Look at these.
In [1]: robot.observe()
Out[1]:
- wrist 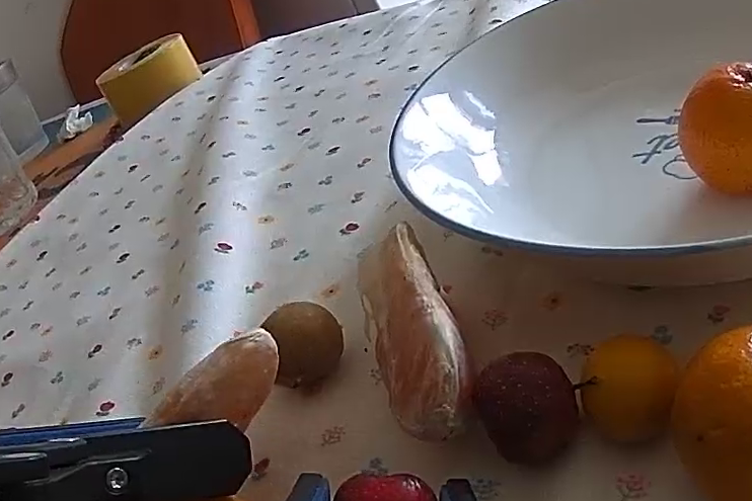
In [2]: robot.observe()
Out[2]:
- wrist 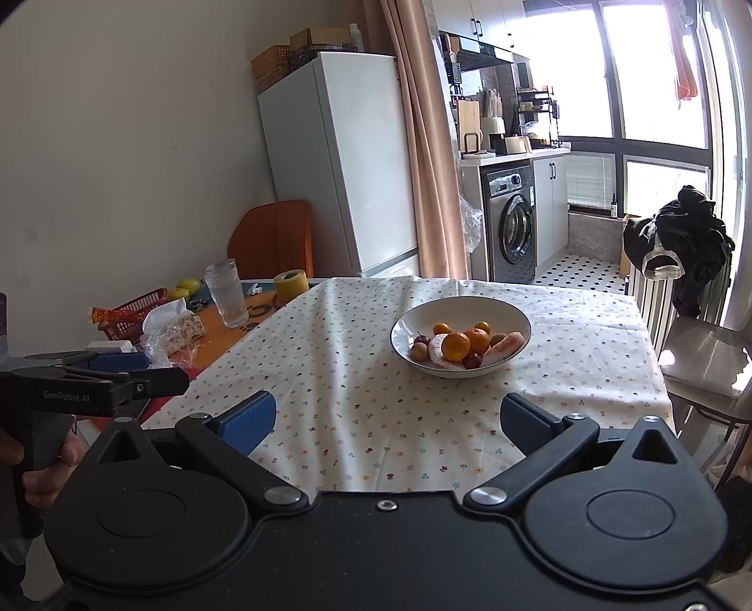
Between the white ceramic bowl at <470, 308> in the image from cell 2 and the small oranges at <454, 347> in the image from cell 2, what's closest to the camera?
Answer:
I'd say the small oranges.
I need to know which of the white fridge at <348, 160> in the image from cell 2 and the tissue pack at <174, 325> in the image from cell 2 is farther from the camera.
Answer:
The white fridge is deeper.
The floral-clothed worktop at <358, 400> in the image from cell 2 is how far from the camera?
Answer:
Roughly 45.5 cm from the viewpoint.
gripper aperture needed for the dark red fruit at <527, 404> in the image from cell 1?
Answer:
I'd estimate 2.3 cm.
